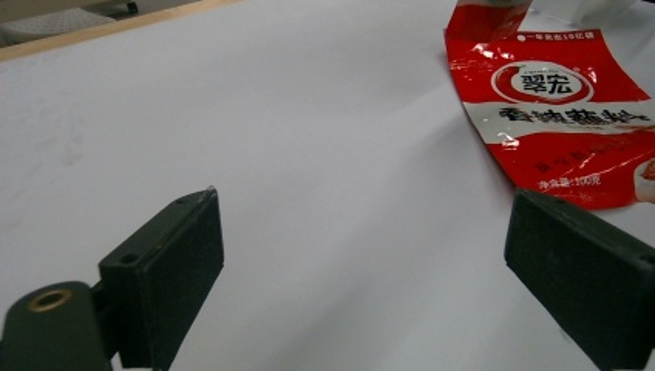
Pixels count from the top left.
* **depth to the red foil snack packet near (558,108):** 0.274m
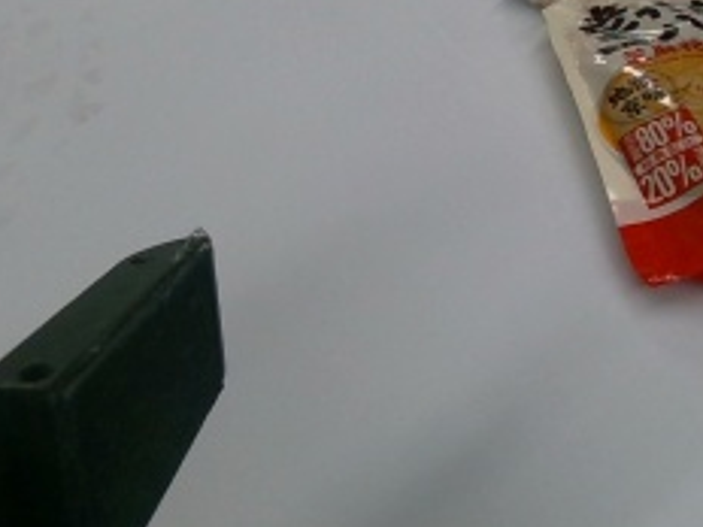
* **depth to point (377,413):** 0.169m
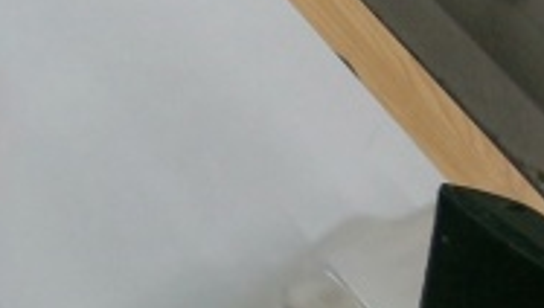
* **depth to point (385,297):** 0.356m
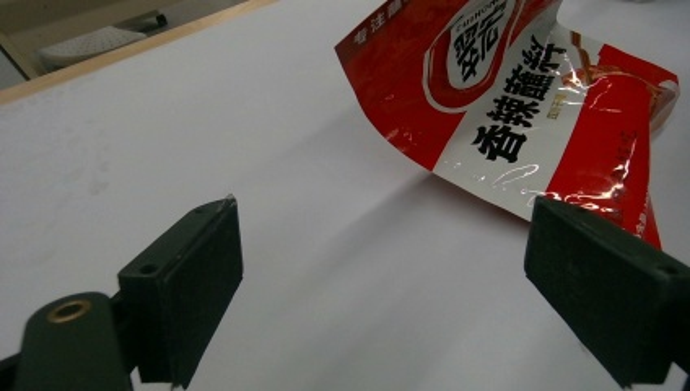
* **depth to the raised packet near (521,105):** 0.223m
